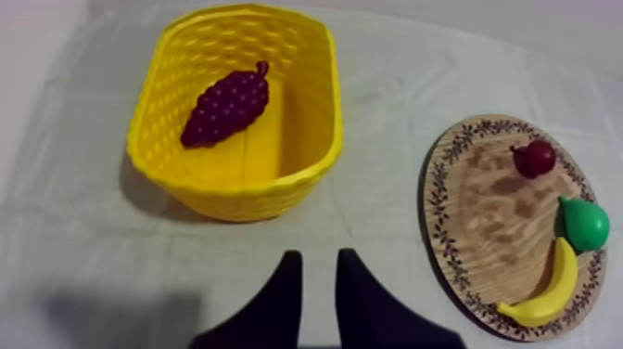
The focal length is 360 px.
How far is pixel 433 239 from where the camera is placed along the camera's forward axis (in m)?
0.38

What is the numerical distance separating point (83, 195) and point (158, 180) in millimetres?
184

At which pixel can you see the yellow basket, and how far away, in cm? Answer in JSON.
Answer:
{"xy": [232, 190], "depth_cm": 27.0}

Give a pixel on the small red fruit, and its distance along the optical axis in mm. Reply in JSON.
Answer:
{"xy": [535, 158], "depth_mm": 430}

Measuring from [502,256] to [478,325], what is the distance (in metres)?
0.09

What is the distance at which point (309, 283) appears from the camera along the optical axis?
35.6 cm

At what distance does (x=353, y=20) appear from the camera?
569 mm

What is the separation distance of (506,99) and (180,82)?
49.5 cm

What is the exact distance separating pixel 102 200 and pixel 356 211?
29.8cm

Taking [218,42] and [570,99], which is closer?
[218,42]

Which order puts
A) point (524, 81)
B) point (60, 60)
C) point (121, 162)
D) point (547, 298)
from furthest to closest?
1. point (524, 81)
2. point (60, 60)
3. point (121, 162)
4. point (547, 298)

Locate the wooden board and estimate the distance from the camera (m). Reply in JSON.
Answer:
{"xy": [482, 204], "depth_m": 0.418}

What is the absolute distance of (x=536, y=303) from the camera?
330mm

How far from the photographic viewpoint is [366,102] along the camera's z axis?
0.48m

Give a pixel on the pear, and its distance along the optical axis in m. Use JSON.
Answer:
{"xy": [586, 223], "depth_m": 0.374}

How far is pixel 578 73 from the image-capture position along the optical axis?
0.61m

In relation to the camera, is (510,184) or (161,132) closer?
(161,132)

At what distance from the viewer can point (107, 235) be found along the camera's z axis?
1.155 feet

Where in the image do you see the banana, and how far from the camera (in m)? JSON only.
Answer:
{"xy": [547, 291], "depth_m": 0.344}

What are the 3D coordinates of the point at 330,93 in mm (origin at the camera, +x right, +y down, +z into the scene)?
(19, -81, 338)

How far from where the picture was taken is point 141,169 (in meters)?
0.27

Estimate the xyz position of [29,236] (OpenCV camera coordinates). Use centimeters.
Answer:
(-34.4, 7.1, 33.3)
